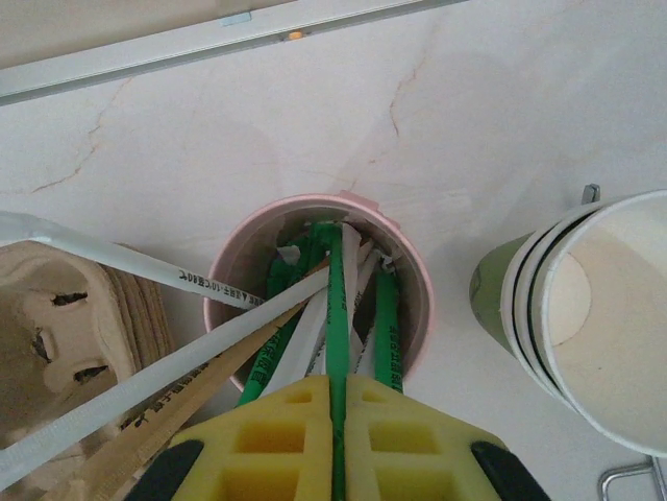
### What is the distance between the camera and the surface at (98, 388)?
Close to 23.2 cm.

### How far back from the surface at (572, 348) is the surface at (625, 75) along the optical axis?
5.0 cm farther.

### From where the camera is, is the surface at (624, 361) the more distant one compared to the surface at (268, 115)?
No.

